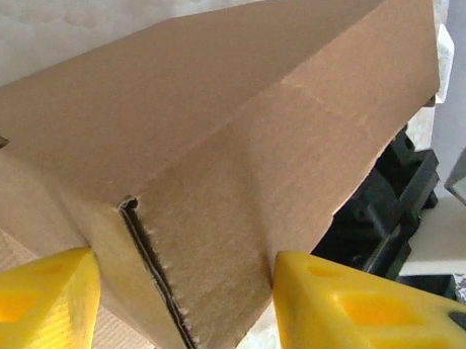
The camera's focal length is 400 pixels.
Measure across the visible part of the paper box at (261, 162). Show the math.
Physical span ≈ 15.8 cm
Opposite edges: (36, 254), (435, 92)
Apparent span = √((435 - 36)² + (254 - 92)²) = 431 px
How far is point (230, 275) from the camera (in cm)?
8.3
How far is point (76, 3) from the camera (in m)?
0.214
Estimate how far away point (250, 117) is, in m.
0.087
